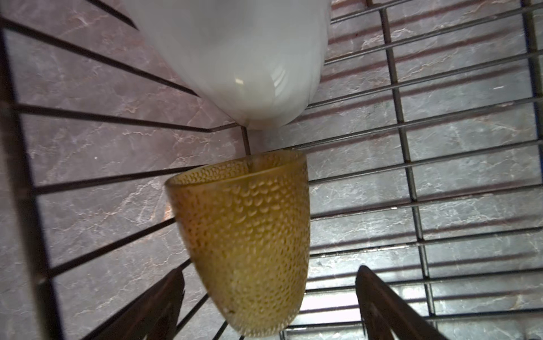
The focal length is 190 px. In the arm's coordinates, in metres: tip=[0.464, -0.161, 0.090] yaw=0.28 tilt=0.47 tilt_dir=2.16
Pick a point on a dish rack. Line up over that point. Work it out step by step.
Dish rack: pixel (417, 203)
Going straight down, the gripper lands at: (280, 229)
Error right in the picture ≈ 0.109 m
Error up in the picture ≈ 0.025 m
Picture right, in the arm's axes = (cos(yaw), sin(yaw)) = (cos(0.28), sin(0.28)) = (0.961, 0.276)
Picture up, in the arm's axes = (-sin(yaw), cos(yaw)) = (-0.276, 0.961)
Move = error right × picture right + error up × picture up = 0.109 × (0.961, 0.276) + 0.025 × (-0.276, 0.961) = (0.098, 0.054) m
Goal = tip + move = (0.464, -0.161) + (0.098, 0.054) = (0.562, -0.107) m
Length of the move = √(0.098² + 0.054²) = 0.112 m
Lined up already (within 0.02 m)? 0.112 ≥ 0.02, so no
